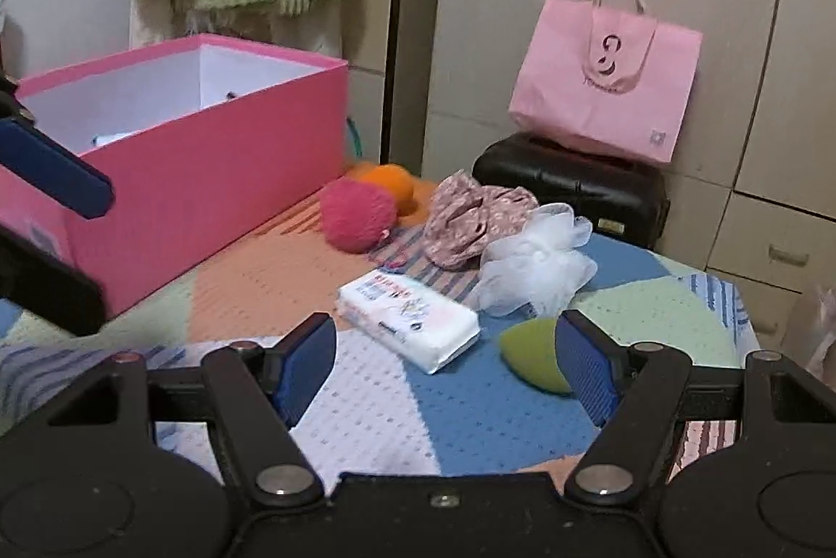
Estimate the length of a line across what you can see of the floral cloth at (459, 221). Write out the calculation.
Physical size ≈ 7.9 cm
Opposite edges: (423, 250), (504, 187)
Size in pixels = √((504 − 423)² + (250 − 187)²) = 103 px
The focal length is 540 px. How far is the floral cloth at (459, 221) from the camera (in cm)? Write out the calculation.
Depth = focal length × physical size / size in pixels = 540 × 7.9 / 103 = 41.4 cm
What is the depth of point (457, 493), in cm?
5.5
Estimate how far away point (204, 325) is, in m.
0.303
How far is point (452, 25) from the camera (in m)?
1.145
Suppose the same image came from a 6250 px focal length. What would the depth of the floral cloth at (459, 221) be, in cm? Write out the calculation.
Depth = focal length × physical size / size in pixels = 6250 × 7.9 / 103 = 479.4 cm
